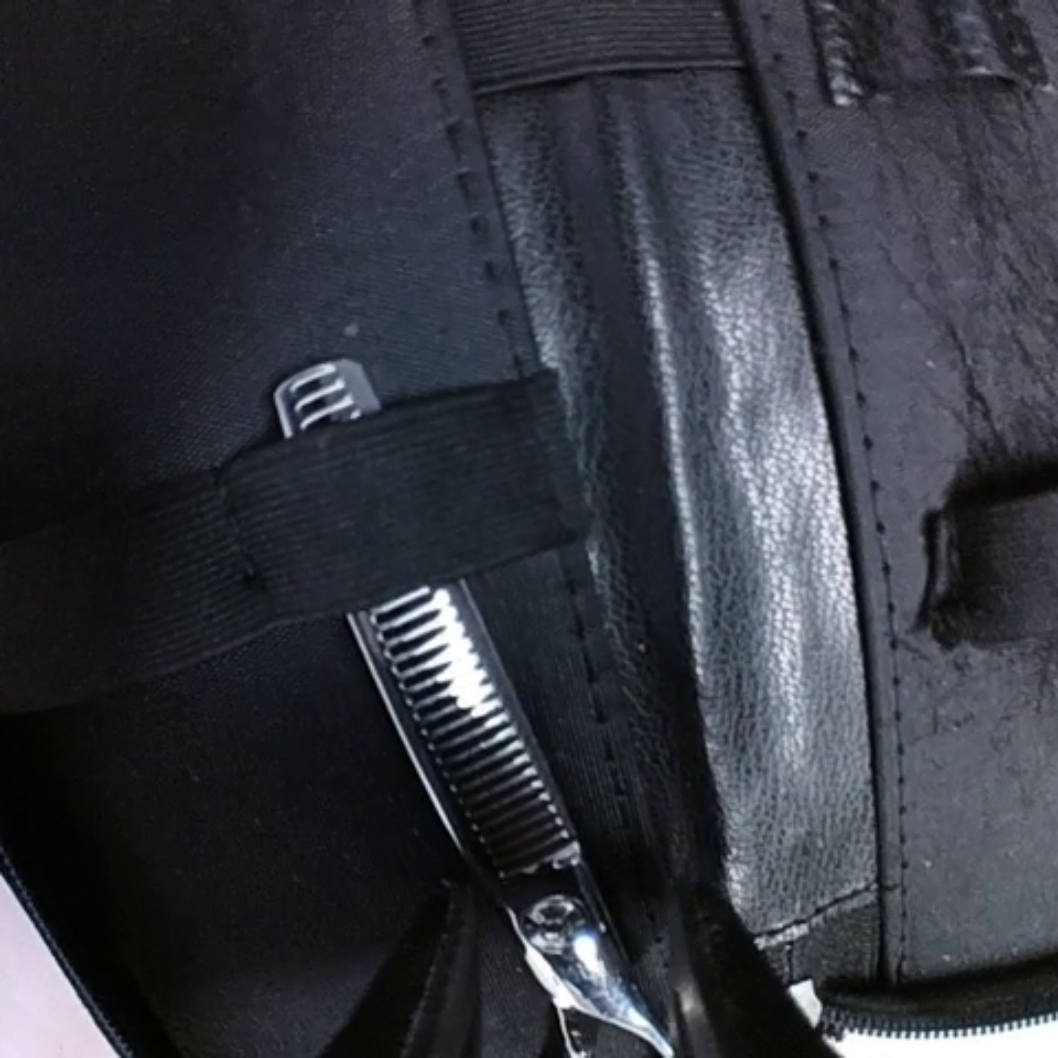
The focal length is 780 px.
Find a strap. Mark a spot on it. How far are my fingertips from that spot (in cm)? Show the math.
Where the fingertips would meet: at (573, 915), depth ~ 9.4 cm
Strap: at (333, 519), depth ~ 7.8 cm
Ahead = object depth - fingertip depth = 7.8 - 9.4 = -1.6 cm
Right of the fingertips ~ -2.5 cm
Down from the fingertips ~ -5.2 cm
Total distance = sqrt(ahead**2 + right**2 + down**2) = sqrt((-1.6)**2 + (-2.5)**2 + (-5.2)**2) = 6.0 cm
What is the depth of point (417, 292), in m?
0.079
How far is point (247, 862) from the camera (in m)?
0.088
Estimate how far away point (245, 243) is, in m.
0.077
